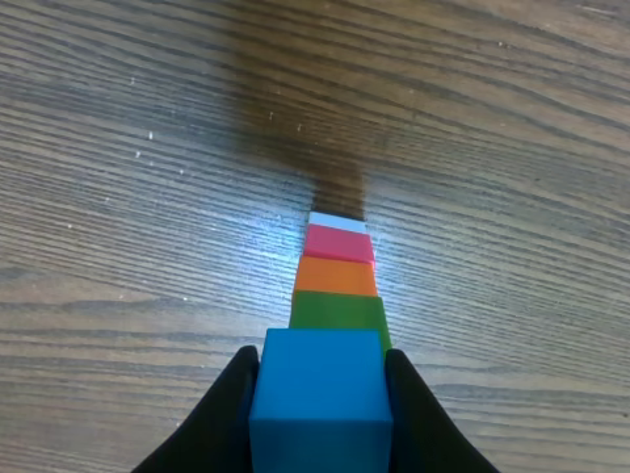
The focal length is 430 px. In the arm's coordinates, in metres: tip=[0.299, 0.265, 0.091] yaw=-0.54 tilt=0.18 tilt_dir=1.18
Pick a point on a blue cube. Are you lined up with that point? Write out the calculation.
Blue cube: at (320, 386)
Where the gripper would land: (319, 373)
Gap right in the image ≈ 0.001 m
Gap up in the image ≈ 0.010 m, ignoring height (the point only appears below the landing spot because of the viewpoint)
Image right, in the arm's axes = (cos(yaw), sin(yaw)) = (cos(-0.54), sin(-0.54)) = (0.858, -0.514)
Image up, in the arm's axes = (-sin(yaw), cos(yaw)) = (0.514, 0.858)
Move = gap right × image right + gap up × image up = 0.001 × (0.858, -0.514) + 0.010 × (0.514, 0.858) = (0.006, 0.008) m
Target = tip + move = (0.299, 0.265) + (0.006, 0.008) = (0.305, 0.273) m
Distance to move = √(0.006² + 0.008²) = 0.010 m
Lined up (within 0.02 m)? 0.010 < 0.02, so yes
